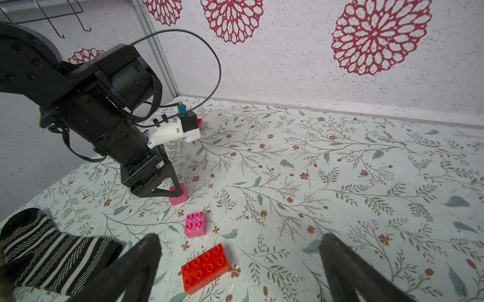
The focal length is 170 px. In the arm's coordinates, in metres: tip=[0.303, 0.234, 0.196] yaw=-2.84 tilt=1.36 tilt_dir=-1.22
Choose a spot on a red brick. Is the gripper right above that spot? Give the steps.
Red brick: pixel (205, 268)
Spot straight below the gripper: below the picture
Error right in the picture ≈ -0.085 m
Error up in the picture ≈ 0.045 m
Picture right, in the arm's axes = (cos(yaw), sin(yaw)) = (cos(-2.84), sin(-2.84)) = (-0.955, -0.297)
Picture up, in the arm's axes = (-sin(yaw), cos(yaw)) = (0.297, -0.955)
Move = error right × picture right + error up × picture up = -0.085 × (-0.955, -0.297) + 0.045 × (0.297, -0.955) = (0.095, -0.018) m
Target = tip + move = (0.303, 0.234) + (0.095, -0.018) = (0.398, 0.216) m
Distance to move = √(0.095² + (-0.018)²) = 0.097 m
Lined up (within 0.02 m)? 0.097 ≥ 0.02, so no
